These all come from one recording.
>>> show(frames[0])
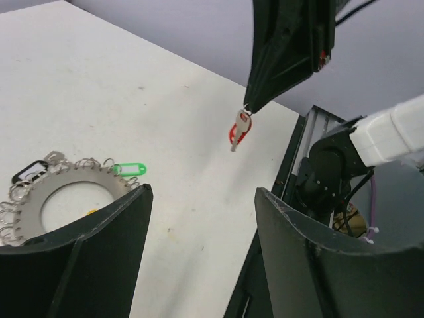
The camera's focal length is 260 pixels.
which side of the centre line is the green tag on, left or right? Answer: left
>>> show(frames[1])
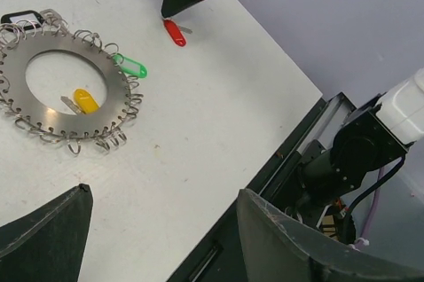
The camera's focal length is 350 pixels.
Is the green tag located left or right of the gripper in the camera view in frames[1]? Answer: left
